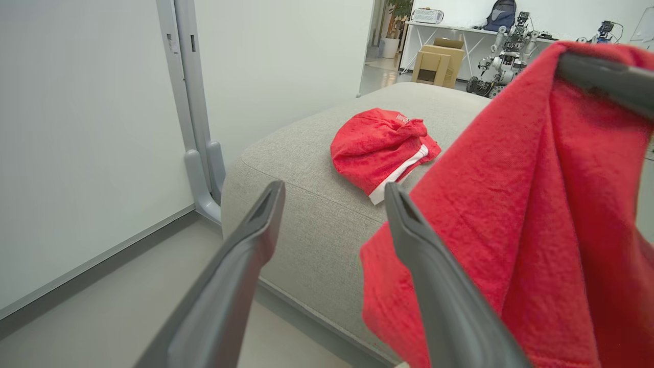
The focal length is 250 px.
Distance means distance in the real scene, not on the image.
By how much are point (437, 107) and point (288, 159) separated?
0.57 meters

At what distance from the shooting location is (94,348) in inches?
16.84

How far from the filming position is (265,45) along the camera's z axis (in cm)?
72.2

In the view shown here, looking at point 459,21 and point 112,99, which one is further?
point 459,21

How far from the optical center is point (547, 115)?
0.12 m

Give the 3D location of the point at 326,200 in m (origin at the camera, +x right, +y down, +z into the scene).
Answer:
(-0.003, 0.036, 0.362)

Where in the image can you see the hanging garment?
(536, 230)

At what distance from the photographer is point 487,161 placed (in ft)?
0.41

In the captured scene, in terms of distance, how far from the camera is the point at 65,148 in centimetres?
41.1

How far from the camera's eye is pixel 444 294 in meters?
0.06

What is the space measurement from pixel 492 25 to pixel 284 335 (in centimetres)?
415.5

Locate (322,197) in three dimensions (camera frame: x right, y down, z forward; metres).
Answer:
(-0.009, 0.033, 0.365)

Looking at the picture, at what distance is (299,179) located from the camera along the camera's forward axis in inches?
15.31

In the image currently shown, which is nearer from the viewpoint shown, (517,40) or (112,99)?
(112,99)

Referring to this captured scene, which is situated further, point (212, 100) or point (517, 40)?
point (517, 40)

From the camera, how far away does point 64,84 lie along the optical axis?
38.3 cm

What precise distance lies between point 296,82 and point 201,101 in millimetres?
380

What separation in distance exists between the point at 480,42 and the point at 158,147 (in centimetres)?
408.3
